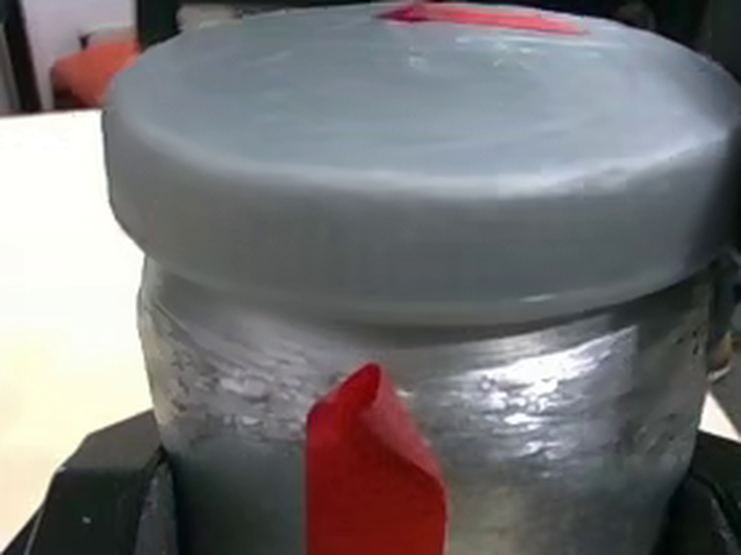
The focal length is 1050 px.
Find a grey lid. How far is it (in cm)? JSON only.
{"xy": [342, 158], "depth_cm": 6.4}
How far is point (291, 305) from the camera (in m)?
0.07
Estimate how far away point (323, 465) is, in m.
0.07
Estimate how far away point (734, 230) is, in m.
0.07
